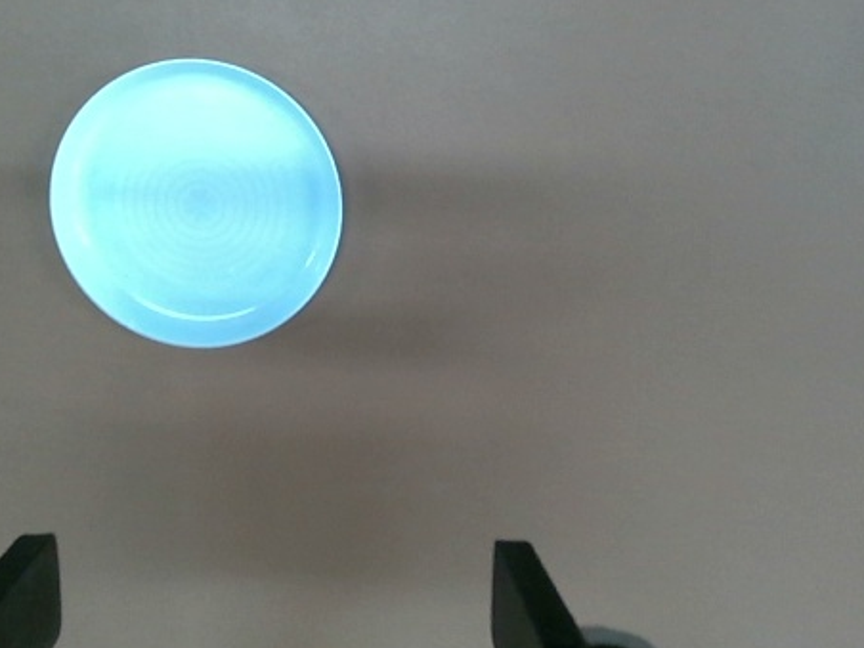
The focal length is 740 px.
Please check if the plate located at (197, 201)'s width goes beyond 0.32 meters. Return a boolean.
False

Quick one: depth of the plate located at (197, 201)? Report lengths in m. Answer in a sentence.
I'd estimate 0.487 meters.

